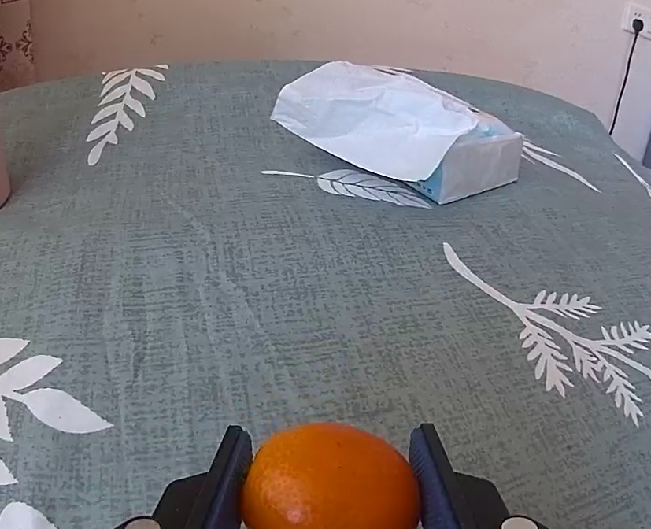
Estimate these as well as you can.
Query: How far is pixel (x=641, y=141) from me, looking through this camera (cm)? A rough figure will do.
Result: 130 centimetres
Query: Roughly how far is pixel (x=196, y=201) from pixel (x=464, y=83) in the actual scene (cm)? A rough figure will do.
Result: 35 centimetres
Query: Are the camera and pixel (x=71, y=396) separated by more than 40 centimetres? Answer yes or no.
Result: no
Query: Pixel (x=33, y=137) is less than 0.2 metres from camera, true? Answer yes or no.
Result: no
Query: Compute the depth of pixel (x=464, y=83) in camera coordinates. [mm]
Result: 493 millimetres
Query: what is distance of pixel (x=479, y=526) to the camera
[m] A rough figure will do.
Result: 0.07 metres
